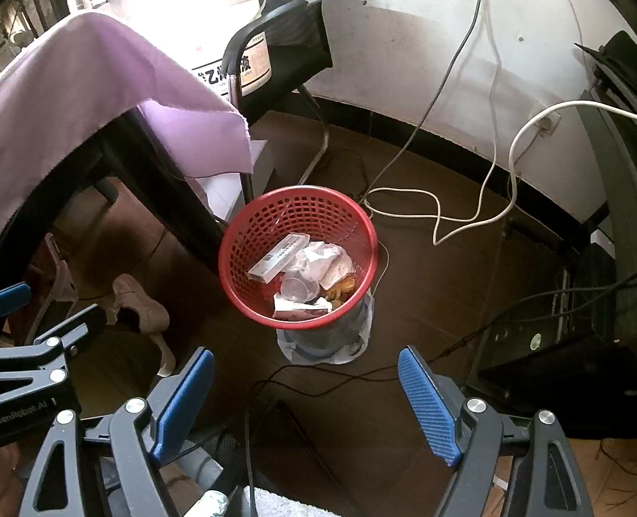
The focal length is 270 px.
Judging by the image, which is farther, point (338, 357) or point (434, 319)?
point (434, 319)

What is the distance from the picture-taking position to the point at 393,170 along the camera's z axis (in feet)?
2.970

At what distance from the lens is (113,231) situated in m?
0.921

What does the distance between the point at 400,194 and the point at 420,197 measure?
7.2 centimetres

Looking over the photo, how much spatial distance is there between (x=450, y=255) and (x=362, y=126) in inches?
23.26

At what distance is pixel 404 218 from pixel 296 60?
0.554 metres

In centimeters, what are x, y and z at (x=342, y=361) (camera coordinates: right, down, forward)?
(5.6, 23.4, 59.1)

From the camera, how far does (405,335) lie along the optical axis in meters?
0.676

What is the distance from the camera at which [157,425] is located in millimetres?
59

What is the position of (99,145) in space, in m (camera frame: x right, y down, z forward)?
(-0.259, -0.142, 0.229)

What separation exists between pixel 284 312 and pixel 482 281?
650 mm

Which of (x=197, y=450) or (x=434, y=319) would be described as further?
(x=434, y=319)

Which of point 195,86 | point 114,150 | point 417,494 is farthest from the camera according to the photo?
point 417,494

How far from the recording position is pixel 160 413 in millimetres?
64

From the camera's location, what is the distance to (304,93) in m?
0.714

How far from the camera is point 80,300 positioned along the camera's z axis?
0.790m

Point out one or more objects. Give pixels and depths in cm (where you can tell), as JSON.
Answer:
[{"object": "black chair", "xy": [280, 56], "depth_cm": 55.7}, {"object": "clear plastic cup", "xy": [300, 289]}, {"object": "white carton", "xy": [277, 258], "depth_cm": 39.9}, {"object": "red mesh basket", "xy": [240, 246]}, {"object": "purple cloth", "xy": [84, 104]}]

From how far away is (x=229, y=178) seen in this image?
747mm
